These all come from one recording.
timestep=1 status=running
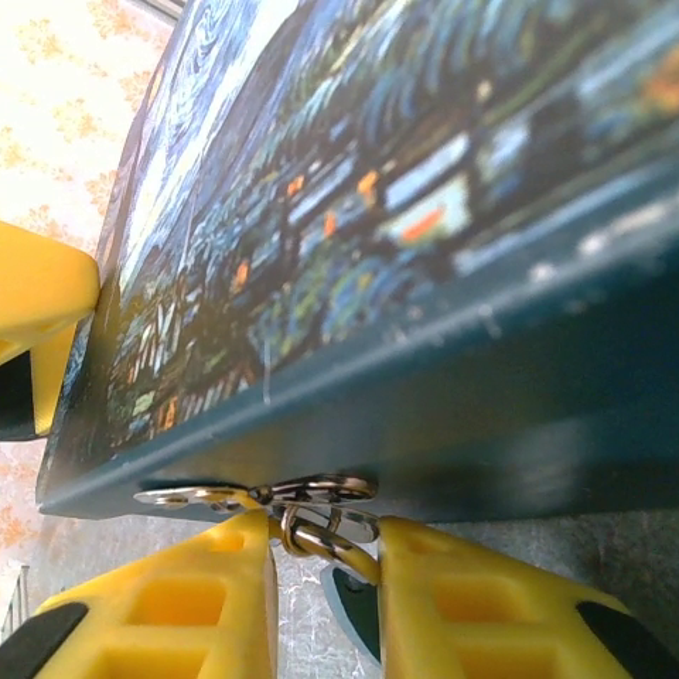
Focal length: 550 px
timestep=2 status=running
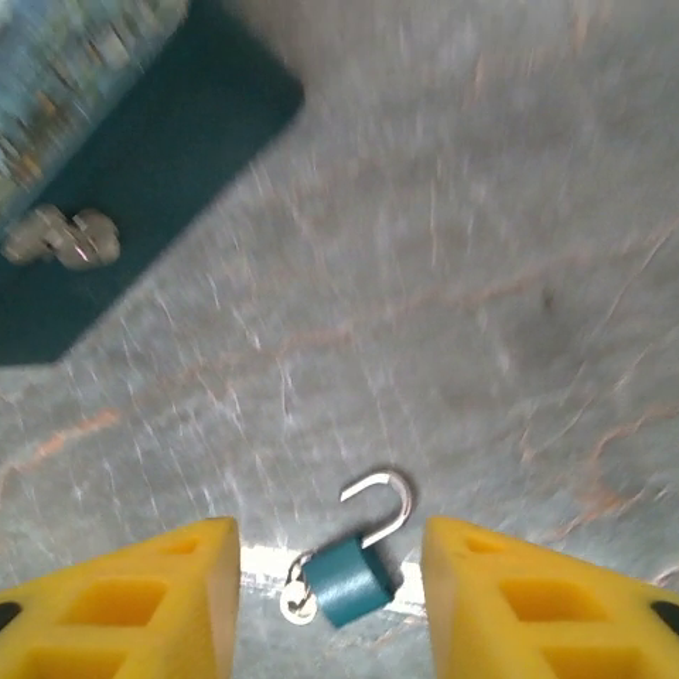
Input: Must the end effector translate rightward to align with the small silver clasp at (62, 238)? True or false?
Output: false
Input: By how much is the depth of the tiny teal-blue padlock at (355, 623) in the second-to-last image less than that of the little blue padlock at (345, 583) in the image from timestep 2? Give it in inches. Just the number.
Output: 2
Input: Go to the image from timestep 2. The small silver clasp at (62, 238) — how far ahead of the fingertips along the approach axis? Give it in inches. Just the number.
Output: 4
